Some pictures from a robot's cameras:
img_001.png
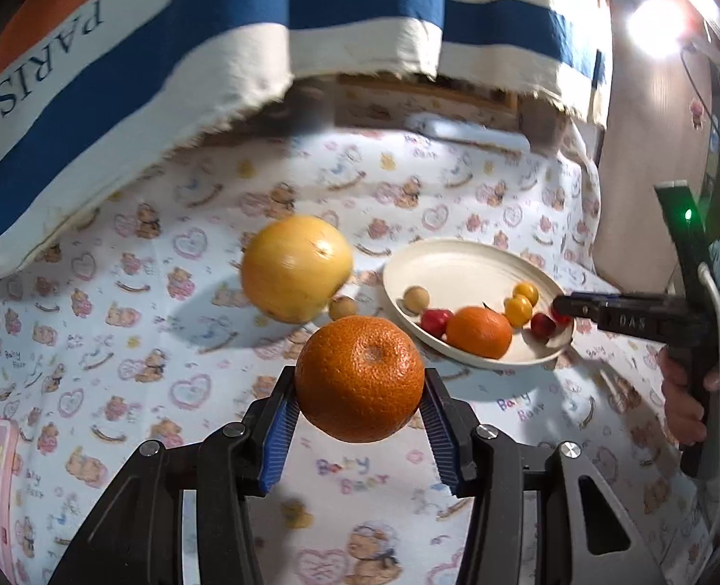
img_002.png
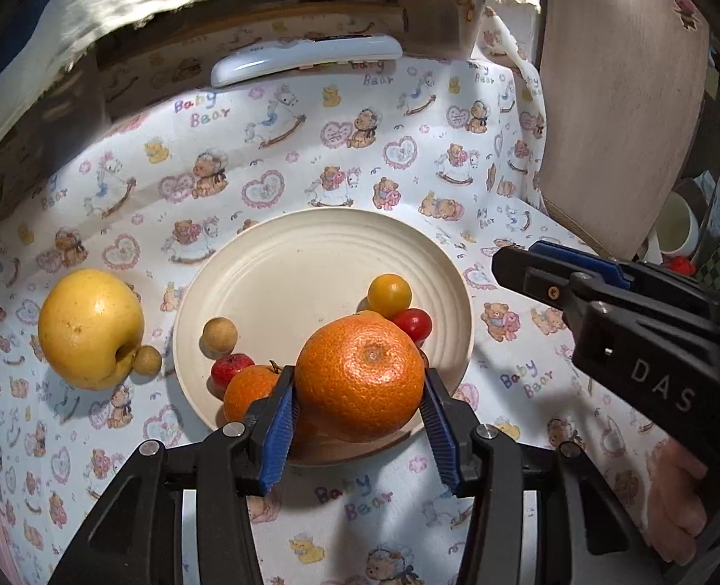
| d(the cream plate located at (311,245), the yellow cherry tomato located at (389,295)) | 9cm |
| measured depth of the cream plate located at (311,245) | 24cm |
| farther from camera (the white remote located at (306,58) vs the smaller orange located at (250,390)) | the white remote |
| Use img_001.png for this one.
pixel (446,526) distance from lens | 12cm |
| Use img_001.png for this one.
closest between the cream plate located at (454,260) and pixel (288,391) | pixel (288,391) |
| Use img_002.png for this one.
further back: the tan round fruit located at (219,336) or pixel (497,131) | pixel (497,131) |
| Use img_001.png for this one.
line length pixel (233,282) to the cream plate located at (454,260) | 25cm |
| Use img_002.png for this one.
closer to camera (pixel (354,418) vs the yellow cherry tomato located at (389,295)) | pixel (354,418) |
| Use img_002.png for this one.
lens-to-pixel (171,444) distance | 14cm |
